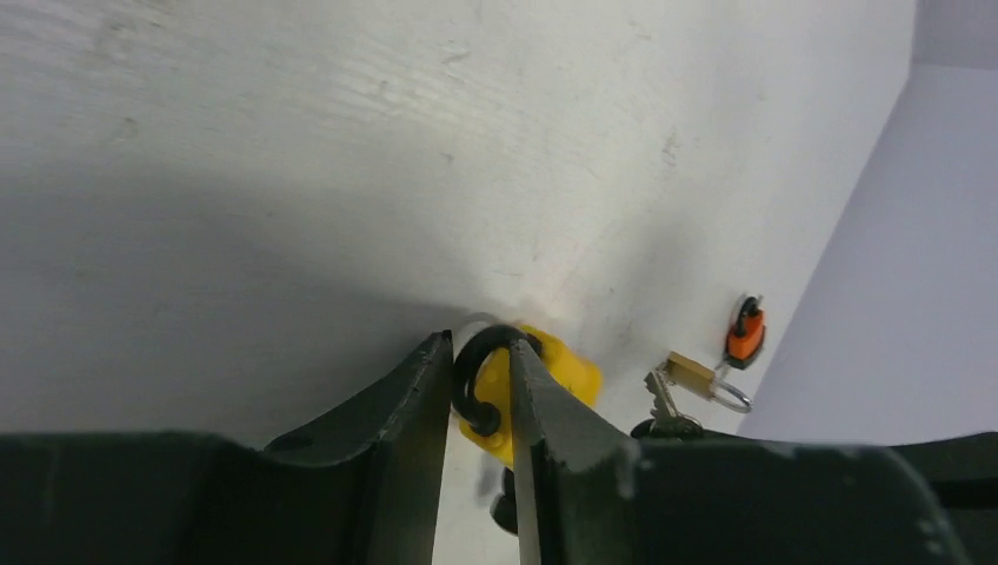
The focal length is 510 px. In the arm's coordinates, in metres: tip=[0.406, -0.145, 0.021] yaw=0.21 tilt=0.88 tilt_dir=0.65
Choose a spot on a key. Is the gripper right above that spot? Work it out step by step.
Key: pixel (673, 424)
Spot straight below the gripper: (467, 340)
Offset right in the picture: about 0.068 m
Offset up in the picture: about -0.056 m
Picture right, in the arm's axes = (cos(yaw), sin(yaw)) = (cos(0.21), sin(0.21)) = (0.978, 0.208)
Picture up, in the arm's axes = (-sin(yaw), cos(yaw)) = (-0.208, 0.978)
Move = offset right * picture right + offset up * picture up = 0.068 * (0.978, 0.208) + (-0.056) * (-0.208, 0.978) = (0.078, -0.041) m
Target = tip + move = (0.406, -0.145) + (0.078, -0.041) = (0.484, -0.186) m
Length of the move = sqrt(0.078^2 + (-0.041)^2) = 0.088 m
Lined up (within 0.02 m)? 0.088 >= 0.02, so no
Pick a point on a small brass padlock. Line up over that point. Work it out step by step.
Small brass padlock: pixel (691, 376)
Spot straight below the gripper: (467, 340)
Offset right in the picture: about 0.193 m
Offset up in the picture: about -0.132 m
Picture right, in the arm's axes = (cos(yaw), sin(yaw)) = (cos(0.21), sin(0.21)) = (0.978, 0.208)
Picture up, in the arm's axes = (-sin(yaw), cos(yaw)) = (-0.208, 0.978)
Move = offset right * picture right + offset up * picture up = 0.193 * (0.978, 0.208) + (-0.132) * (-0.208, 0.978) = (0.216, -0.089) m
Target = tip + move = (0.406, -0.145) + (0.216, -0.089) = (0.622, -0.234) m
Length of the move = sqrt(0.216^2 + (-0.089)^2) = 0.234 m
Lined up before moving (within 0.02 m)? 0.234 >= 0.02, so no
